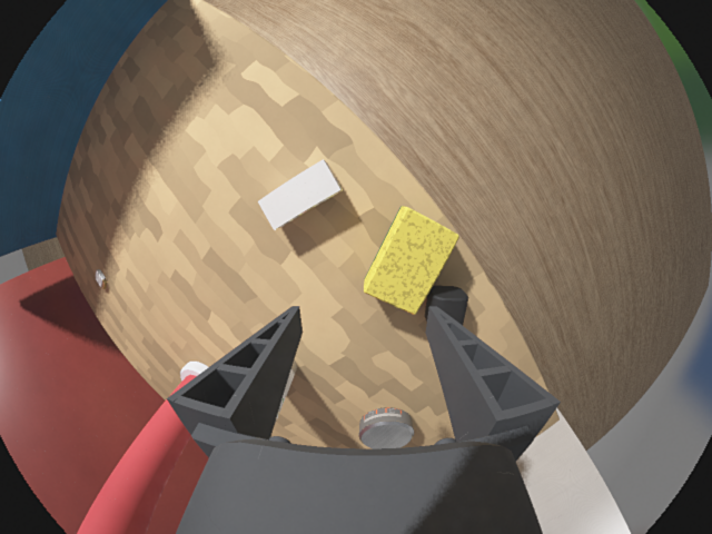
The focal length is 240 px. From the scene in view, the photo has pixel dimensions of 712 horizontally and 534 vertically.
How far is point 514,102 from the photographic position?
2.586 ft

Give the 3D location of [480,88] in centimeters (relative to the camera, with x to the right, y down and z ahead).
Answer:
(55.3, -79.6, 78.8)

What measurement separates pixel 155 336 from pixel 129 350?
0.147 metres

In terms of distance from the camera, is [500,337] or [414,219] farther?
[500,337]

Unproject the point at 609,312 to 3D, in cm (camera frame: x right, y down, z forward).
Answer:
(180.9, 32.2, 105.3)

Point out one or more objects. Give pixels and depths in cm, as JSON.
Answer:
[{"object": "can", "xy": [386, 428], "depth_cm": 29.9}, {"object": "charger", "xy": [448, 302], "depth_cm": 23.2}, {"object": "sponge", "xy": [409, 260], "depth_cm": 22.5}, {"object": "plug", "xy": [100, 278], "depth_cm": 29.1}, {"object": "block", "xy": [299, 195], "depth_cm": 22.7}]

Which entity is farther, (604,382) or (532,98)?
(604,382)

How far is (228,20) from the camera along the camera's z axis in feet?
0.583

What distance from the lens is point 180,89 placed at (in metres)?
0.209

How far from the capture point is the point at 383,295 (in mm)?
236

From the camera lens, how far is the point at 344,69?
2.648ft

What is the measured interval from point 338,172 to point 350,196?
2.8 cm

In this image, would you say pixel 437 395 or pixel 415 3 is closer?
pixel 437 395

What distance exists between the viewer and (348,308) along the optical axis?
28.4 cm

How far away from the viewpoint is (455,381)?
74 mm

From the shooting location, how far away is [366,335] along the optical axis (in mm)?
293

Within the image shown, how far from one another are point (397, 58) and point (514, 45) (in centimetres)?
66.7

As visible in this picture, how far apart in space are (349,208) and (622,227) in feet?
6.080
